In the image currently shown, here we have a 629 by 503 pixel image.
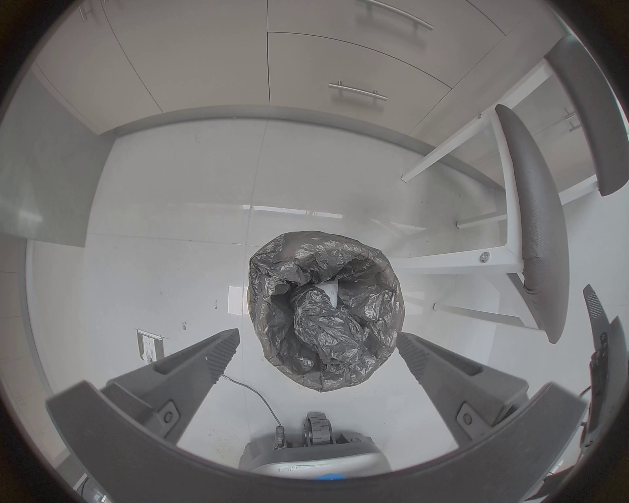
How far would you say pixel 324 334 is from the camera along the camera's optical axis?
22.4cm

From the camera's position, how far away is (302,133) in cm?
52.2

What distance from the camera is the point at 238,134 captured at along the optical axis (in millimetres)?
488

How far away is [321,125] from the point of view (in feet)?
1.762

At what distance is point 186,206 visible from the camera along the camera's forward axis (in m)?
0.444

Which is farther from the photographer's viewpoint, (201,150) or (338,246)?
(201,150)

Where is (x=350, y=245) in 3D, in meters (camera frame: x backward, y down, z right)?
(-0.249, -0.009, 0.054)

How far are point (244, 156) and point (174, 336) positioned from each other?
2.041ft

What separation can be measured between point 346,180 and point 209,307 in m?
0.578

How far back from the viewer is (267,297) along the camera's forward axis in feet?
0.731

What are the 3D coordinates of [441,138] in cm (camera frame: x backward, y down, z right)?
(-42.7, -39.1, 43.8)

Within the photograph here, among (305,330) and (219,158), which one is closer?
(305,330)

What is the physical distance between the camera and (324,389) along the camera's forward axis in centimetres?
21.7

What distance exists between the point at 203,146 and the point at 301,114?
361 mm

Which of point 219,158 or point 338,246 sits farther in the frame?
point 219,158

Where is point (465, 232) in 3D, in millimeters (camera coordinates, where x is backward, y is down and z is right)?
(-604, -85, 682)

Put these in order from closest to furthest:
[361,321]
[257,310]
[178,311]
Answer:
1. [257,310]
2. [361,321]
3. [178,311]

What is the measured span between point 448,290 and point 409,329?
239 millimetres

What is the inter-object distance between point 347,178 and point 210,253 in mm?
491

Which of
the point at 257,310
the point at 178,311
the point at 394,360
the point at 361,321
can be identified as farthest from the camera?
the point at 394,360

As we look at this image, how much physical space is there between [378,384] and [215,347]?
66.3cm

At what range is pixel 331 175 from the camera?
52.3cm

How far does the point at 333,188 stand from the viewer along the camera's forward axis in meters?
0.520
